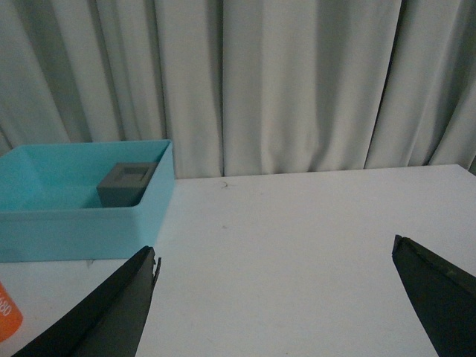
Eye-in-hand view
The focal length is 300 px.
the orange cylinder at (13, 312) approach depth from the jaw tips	15.1 cm
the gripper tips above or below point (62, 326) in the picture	above
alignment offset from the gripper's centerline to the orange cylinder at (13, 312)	left: 28.0 cm, then down: 24.5 cm
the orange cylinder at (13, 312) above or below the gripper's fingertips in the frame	below
